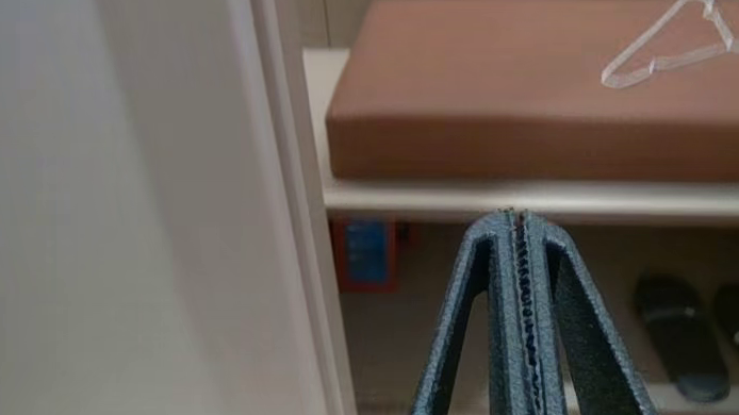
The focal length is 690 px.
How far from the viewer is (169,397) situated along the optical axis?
749 mm

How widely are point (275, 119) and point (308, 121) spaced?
4.1cm

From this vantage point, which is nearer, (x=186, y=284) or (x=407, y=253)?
(x=186, y=284)

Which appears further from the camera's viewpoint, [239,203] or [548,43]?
[548,43]

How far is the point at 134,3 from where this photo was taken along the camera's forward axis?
51.0 centimetres

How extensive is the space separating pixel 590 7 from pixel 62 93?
798 millimetres

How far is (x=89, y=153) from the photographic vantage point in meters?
0.59

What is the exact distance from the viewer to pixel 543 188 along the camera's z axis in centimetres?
81.6

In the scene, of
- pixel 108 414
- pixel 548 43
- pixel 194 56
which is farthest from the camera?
pixel 548 43

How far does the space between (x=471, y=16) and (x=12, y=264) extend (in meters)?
0.71

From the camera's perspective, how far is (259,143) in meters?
0.55

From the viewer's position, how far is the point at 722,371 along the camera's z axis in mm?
960

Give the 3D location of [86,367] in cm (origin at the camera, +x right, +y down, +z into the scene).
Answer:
(-29.7, 17.1, 75.0)

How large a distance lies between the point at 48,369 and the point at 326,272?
0.35 meters

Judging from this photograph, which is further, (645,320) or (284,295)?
(645,320)

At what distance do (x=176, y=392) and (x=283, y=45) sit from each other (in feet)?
1.34

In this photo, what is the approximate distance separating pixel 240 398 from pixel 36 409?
259 millimetres

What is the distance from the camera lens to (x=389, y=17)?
3.511ft

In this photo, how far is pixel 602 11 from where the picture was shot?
3.469 ft

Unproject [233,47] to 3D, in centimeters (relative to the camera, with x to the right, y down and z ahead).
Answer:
(-9.4, -11.1, 51.0)

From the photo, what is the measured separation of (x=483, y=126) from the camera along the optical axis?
80.1 cm

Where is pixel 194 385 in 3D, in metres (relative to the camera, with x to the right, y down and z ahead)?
(-0.182, 0.188, 0.729)

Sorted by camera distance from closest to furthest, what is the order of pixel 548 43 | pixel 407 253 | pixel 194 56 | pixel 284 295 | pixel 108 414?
pixel 194 56, pixel 284 295, pixel 108 414, pixel 548 43, pixel 407 253
